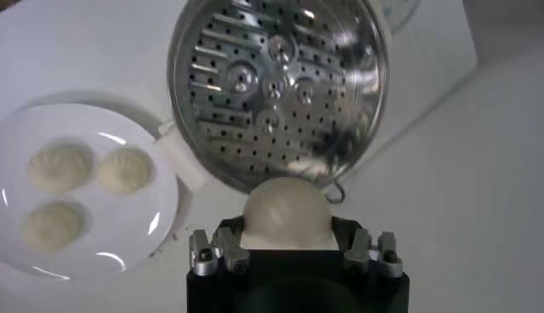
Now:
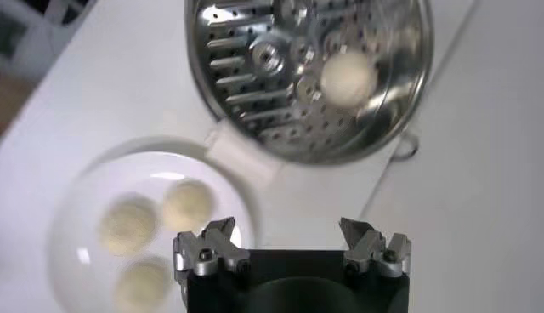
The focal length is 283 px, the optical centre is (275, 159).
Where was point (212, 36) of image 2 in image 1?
[201, 43]
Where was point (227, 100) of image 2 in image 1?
[191, 102]
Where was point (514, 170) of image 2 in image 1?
[417, 242]
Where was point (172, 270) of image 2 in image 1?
[88, 221]
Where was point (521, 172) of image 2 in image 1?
[421, 245]
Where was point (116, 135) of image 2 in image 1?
[82, 82]
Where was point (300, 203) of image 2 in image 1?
[229, 205]
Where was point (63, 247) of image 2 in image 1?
out of view
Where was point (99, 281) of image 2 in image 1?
[11, 207]
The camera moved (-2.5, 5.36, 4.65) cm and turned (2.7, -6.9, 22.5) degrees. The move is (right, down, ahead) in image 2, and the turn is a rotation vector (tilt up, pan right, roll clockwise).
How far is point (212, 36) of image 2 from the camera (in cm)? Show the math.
In image 1: (201, 43)
Lens distortion: small
Without the rotation = (201, 43) rotated by (-2.7, 6.9, -22.5) degrees = (202, 90)
Shift in y = 90 - 36 = 54 px
Pixels from centre = 90 - 159 = -69 px
Depth = (focal length * move down - pixels from centre * move ahead) / shift = (283 * 5.36 - (-69) * 4.65) / 54 = (1516.88 - (-320.85)) / 54 = 1837.73 / 54 = 34.0 cm
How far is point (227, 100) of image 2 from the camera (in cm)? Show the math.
In image 1: (191, 102)
Lens distortion: small
Without the rotation = (191, 102) rotated by (-2.7, 6.9, -22.5) degrees = (214, 146)
Shift in y = 146 - 100 = 46 px
Pixels from centre = 146 - 159 = -13 px
Depth = (focal length * move down - pixels from centre * move ahead) / shift = (283 * 5.36 - (-13) * 4.65) / 46 = (1516.88 - (-60.45)) / 46 = 1577.33 / 46 = 34.3 cm
